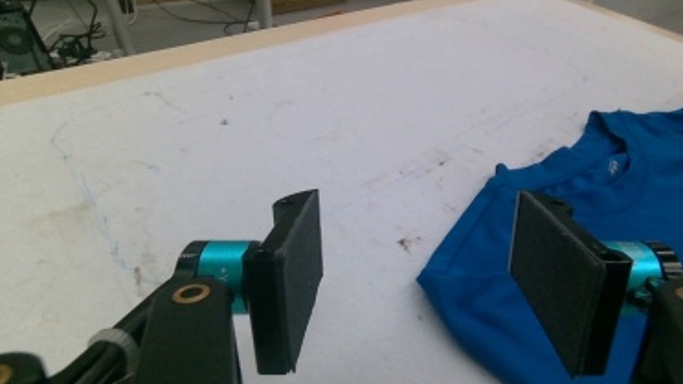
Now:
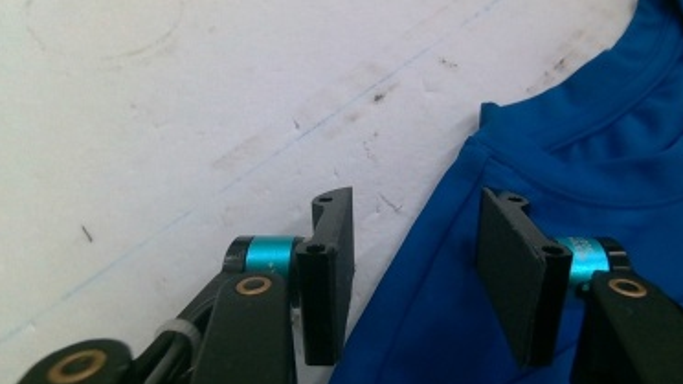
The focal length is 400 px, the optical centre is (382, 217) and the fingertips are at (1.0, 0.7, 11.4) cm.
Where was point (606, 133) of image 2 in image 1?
[565, 184]
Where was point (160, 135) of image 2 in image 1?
[334, 171]
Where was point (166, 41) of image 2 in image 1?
[333, 134]
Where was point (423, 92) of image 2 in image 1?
[464, 162]
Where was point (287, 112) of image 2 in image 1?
[395, 166]
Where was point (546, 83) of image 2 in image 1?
[531, 162]
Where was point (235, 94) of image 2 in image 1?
[370, 157]
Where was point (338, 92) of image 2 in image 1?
[421, 160]
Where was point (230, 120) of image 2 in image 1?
[368, 168]
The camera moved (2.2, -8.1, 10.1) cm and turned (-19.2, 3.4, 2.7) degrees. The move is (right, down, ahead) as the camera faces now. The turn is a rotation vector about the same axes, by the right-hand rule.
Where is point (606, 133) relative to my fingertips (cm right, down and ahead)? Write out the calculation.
Match in image 1: (565, 184)
Lens distortion: small
With the camera's turn undone = (565, 184) rotated by (19.2, -3.4, -2.7) degrees = (547, 33)
Shift in y = 33 - 133 = -100 px
Pixels from centre = 33 - 217 = -184 px
Depth = (focal length * move down - pixels from centre * move ahead) / shift = (400 * (-8.1) - (-184) * 10.1) / (-100) = (-3240 - (-1858.4)) / (-100) = -1381.6 / (-100) = 13.8 cm
Right of the camera = (x - centre x) * depth / focal length = (606 - 382) * 13.8 / 400 = 7.7 cm
Down from the camera = (y - centre y) * depth / focal length = (133 - 217) * 13.8 / 400 = -2.9 cm
Offset = (right, down, depth) - fingertips = (7.7, -2.9, 13.8) - (1.0, 0.7, 11.4) = (6.7, -3.6, 2.4) cm
If I closed now, would that point be between the fingertips? no
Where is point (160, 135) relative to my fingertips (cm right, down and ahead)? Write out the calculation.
Match in image 1: (334, 171)
Lens distortion: small
With the camera's turn undone = (334, 171) rotated by (19.2, -3.4, -2.7) degrees = (298, 26)
Shift in x = 298 - 160 = 138 px
Pixels from centre = 298 - 382 = -84 px
Depth = (focal length * move right - pixels from centre * move ahead) / shift = (400 * 2.2 - (-84) * 10.1) / 138 = (880 - (-848.4)) / 138 = 1728.4 / 138 = 12.5 cm
Right of the camera = (x - centre x) * depth / focal length = (160 - 382) * 12.5 / 400 = -6.9 cm
Down from the camera = (y - centre y) * depth / focal length = (135 - 217) * 12.5 / 400 = -2.6 cm
Offset = (right, down, depth) - fingertips = (-6.9, -2.6, 12.5) - (1.0, 0.7, 11.4) = (-7.9, -3.3, 1.1) cm
If I closed now, would that point be between the fingertips? no
